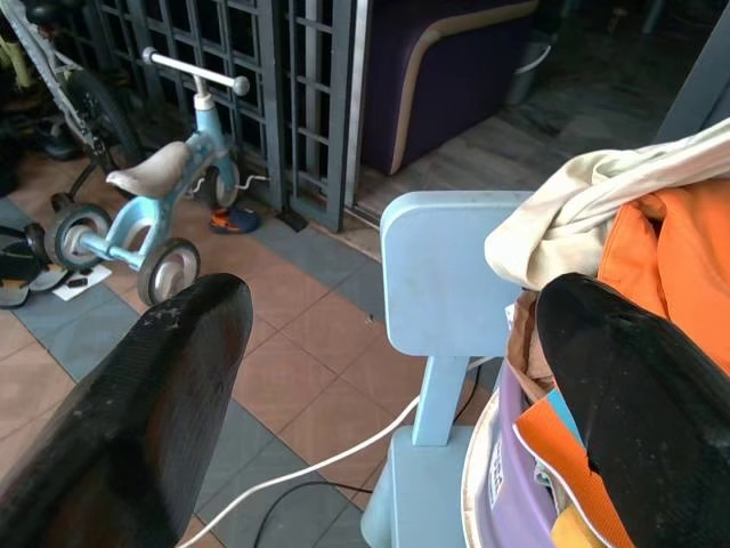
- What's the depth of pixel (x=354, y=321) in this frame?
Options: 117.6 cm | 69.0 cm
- 117.6 cm
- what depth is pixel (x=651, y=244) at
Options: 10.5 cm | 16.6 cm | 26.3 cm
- 26.3 cm
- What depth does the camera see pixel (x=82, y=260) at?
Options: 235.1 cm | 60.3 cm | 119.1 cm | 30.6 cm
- 119.1 cm
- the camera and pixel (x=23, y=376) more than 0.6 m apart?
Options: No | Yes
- Yes
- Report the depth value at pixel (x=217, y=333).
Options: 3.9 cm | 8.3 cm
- 8.3 cm
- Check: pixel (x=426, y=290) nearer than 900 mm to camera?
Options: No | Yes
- Yes
